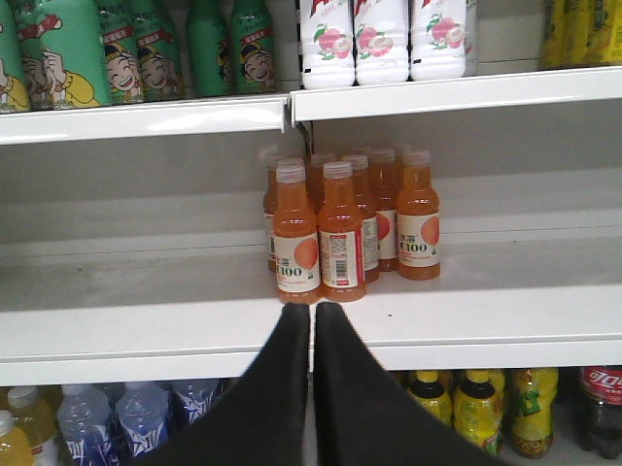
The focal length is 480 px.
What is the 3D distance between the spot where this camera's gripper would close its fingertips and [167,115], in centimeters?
42.6

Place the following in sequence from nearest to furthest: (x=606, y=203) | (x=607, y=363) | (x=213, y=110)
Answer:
(x=213, y=110) < (x=607, y=363) < (x=606, y=203)

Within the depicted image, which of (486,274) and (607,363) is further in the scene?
(486,274)

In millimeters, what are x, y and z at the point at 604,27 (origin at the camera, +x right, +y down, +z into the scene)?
(362, -236, 589)

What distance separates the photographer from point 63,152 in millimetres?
876

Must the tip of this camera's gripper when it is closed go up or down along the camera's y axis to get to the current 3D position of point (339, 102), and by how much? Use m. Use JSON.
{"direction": "up", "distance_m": 0.148}

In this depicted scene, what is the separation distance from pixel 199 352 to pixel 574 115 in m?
0.703

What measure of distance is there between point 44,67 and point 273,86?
0.323m

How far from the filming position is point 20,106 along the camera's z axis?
0.545 m

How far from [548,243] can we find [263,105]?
23.65 inches

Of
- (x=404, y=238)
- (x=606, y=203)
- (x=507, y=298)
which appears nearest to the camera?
(x=507, y=298)

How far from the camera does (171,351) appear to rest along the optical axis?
0.589m

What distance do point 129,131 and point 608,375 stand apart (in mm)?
733

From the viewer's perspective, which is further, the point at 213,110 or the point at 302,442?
the point at 213,110

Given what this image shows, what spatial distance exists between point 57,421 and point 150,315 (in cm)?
26.4

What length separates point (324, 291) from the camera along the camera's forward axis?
690mm

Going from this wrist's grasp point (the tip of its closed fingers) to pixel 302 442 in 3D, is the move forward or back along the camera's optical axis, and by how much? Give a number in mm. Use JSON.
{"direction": "back", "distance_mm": 55}

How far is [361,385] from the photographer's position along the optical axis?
79 mm

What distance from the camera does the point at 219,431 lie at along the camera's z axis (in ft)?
0.215

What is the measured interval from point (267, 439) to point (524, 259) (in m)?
0.798

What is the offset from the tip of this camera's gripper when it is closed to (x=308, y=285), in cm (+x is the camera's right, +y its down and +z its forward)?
(0.0, 6.3, 55.1)

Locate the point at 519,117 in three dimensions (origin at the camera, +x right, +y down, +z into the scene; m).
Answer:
(0.355, -0.172, 0.815)

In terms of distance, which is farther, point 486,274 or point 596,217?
point 596,217

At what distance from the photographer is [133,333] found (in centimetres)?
63.9

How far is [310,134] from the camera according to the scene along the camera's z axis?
84.6 centimetres

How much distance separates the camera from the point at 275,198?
75.1 cm

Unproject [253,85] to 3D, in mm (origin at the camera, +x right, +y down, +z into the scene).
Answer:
(-86, -208, 748)
